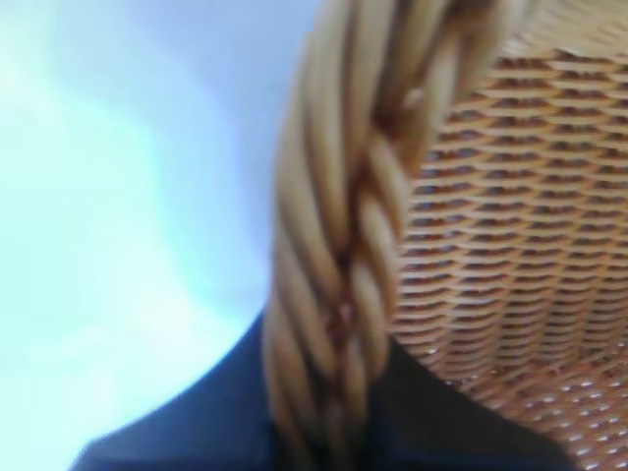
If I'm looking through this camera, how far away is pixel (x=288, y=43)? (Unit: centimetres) about 14.1 centimetres
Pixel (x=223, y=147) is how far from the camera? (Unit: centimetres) about 15.0 centimetres
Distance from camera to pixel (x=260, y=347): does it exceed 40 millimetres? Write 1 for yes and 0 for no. 1
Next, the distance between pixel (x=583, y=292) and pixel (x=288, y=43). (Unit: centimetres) about 13.9 centimetres
